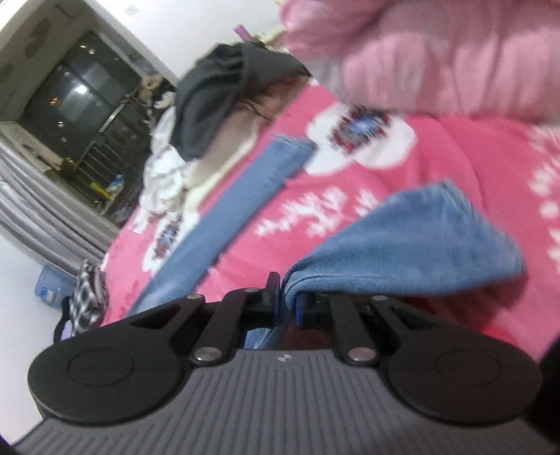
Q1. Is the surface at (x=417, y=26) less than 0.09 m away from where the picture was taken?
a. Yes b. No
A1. b.

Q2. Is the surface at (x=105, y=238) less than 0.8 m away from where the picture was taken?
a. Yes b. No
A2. b.

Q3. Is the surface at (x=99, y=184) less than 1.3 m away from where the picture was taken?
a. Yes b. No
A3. b.

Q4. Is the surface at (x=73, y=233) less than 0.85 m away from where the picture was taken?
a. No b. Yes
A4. a.

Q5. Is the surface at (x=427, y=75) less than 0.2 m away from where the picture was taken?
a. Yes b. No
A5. b.

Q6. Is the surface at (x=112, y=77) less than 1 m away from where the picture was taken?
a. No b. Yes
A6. a.

